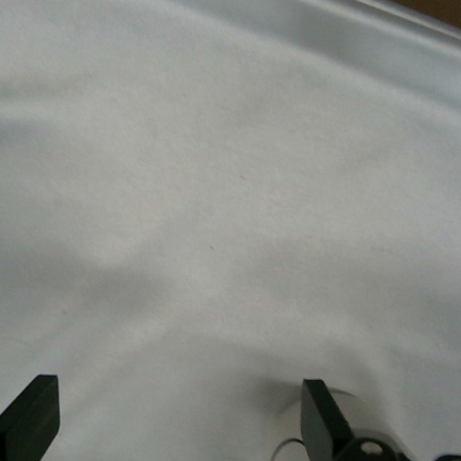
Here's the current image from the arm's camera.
**How far must I push the gripper forward so the fingertips line up with the cloth @ [186, 199]?
(A) 17.6 centimeters (B) 5.8 centimeters (C) 3.3 centimeters (D) 10.1 centimeters**
(D)

